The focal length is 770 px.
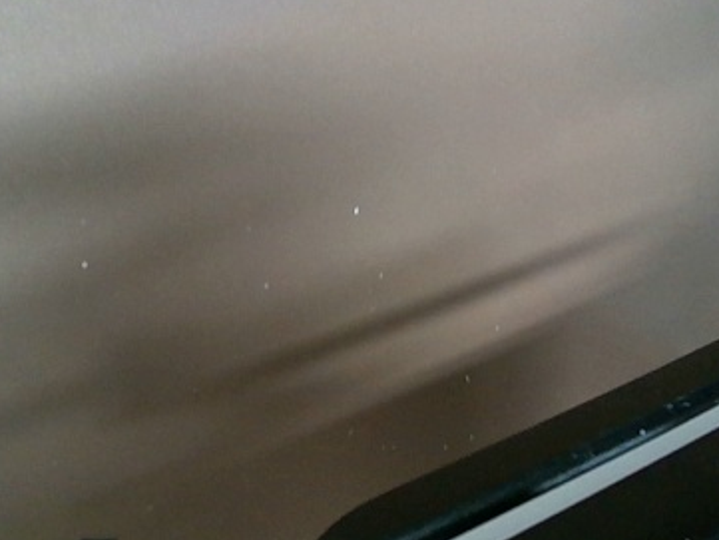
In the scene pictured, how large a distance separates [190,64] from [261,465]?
149mm

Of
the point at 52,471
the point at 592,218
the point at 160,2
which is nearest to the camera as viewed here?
the point at 160,2

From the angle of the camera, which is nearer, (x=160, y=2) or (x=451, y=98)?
(x=160, y=2)

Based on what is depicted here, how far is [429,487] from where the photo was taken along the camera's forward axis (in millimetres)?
156

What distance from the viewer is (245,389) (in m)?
0.29

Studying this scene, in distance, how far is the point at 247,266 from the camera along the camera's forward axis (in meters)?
0.27

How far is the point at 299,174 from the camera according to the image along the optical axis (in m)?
0.27

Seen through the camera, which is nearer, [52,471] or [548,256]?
[52,471]

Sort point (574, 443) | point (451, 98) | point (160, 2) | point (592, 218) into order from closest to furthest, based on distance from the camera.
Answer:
point (574, 443)
point (160, 2)
point (451, 98)
point (592, 218)

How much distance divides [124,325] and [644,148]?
0.761ft

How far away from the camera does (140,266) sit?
10.17 inches

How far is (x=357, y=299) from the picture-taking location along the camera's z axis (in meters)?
0.30

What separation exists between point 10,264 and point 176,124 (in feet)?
0.22

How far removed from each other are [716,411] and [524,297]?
13.8 centimetres

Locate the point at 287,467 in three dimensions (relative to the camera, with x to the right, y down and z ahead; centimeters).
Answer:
(-2.8, 7.7, 30.2)

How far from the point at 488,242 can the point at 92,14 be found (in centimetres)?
16.9

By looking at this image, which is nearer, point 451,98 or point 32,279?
point 32,279

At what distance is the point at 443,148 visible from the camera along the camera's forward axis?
29.6 centimetres

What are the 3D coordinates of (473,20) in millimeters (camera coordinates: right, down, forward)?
(43, -94, 288)

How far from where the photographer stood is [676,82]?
1.108 ft

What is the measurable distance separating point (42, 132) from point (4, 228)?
3.1 cm

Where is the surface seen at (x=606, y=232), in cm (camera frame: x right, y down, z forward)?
(11.1, -1.7, 34.2)

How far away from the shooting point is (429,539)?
0.479 feet
